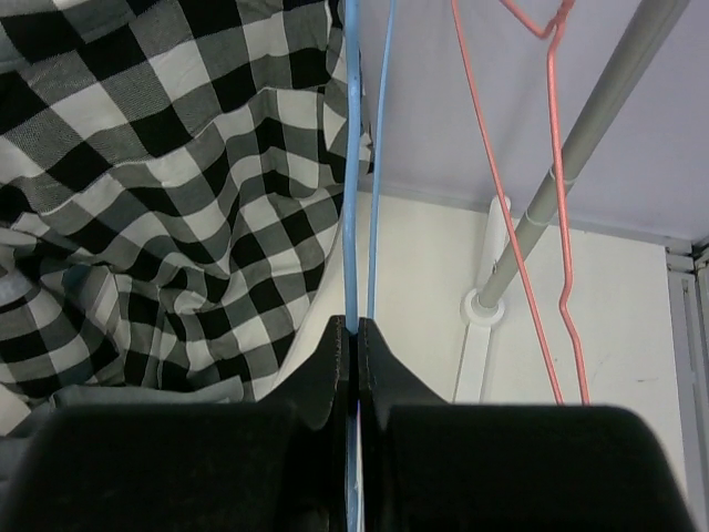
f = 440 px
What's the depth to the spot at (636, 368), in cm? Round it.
58 centimeters
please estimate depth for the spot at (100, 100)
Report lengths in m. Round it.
0.33 meters
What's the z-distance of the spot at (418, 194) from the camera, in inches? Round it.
27 inches
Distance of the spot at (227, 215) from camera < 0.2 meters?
No
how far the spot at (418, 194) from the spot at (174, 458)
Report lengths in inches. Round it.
27 inches
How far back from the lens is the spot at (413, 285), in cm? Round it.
63 centimeters
